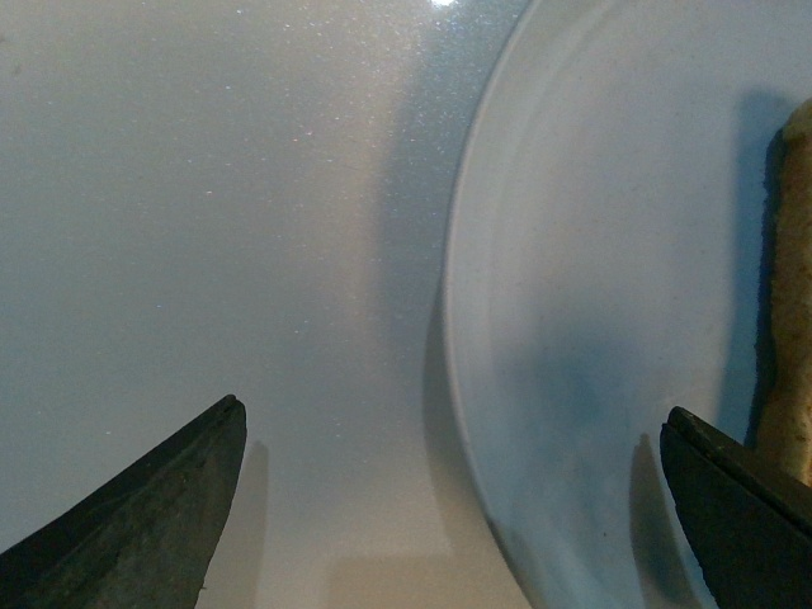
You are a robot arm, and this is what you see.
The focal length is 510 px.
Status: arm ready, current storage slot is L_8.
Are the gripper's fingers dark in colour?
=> Yes, they are dark.
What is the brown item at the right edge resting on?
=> The brown item is on the pale plate.
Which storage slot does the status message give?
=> The status message gives storage slot L_8.
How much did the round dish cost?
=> I can't tell what it cost from a photo.
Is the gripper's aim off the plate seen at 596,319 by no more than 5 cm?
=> Yes
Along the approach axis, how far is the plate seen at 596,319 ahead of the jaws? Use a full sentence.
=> Along the tool axis, the plate seen at 596,319 sits beyond the tool tip by 1.9 cm.
